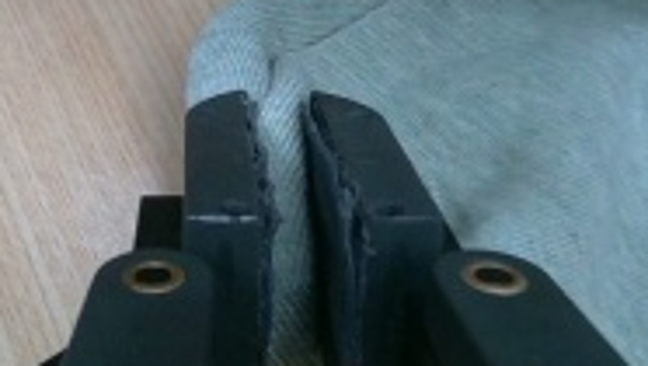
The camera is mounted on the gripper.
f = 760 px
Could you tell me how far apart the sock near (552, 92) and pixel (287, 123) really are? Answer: 0.050 m
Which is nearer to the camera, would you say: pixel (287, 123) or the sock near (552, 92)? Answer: Pixel (287, 123)
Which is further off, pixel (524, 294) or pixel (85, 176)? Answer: Pixel (85, 176)
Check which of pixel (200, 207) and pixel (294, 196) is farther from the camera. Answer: Pixel (294, 196)
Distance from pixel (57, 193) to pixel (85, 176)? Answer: 0.006 m
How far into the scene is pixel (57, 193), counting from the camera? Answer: 0.128 m
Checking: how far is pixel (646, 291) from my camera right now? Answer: 0.115 m
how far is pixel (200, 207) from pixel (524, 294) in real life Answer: 0.032 m
